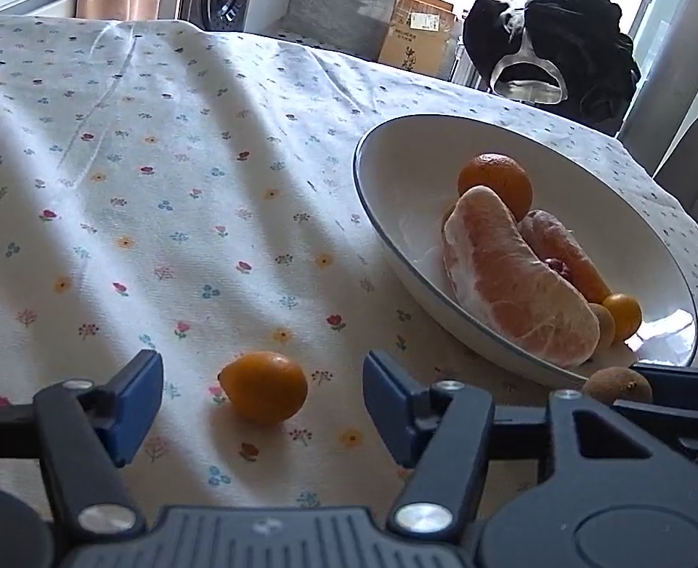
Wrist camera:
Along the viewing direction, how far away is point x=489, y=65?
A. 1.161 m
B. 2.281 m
A
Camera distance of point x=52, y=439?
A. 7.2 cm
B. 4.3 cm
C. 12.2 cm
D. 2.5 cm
A
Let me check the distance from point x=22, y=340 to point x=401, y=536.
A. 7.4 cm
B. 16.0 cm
B
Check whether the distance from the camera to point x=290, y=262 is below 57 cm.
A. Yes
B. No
A
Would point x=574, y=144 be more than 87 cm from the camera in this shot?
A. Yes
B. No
B
